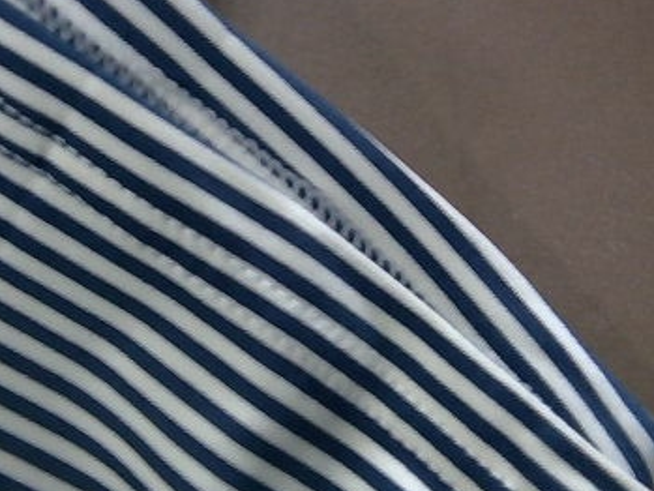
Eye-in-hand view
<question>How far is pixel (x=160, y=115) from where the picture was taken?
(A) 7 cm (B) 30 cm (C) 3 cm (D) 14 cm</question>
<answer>(D) 14 cm</answer>
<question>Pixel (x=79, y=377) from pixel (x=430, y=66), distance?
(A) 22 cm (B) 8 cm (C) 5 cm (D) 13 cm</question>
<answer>(B) 8 cm</answer>
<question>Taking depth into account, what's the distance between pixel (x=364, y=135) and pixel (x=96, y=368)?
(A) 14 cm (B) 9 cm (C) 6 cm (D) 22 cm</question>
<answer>(C) 6 cm</answer>
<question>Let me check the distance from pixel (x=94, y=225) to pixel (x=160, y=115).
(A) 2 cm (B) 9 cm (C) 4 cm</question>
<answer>(A) 2 cm</answer>
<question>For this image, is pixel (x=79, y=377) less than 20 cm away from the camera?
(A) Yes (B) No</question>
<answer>(A) Yes</answer>
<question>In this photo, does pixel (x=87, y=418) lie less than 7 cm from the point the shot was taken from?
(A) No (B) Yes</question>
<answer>(A) No</answer>
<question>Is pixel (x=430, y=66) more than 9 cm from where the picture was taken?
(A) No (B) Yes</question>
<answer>(B) Yes</answer>
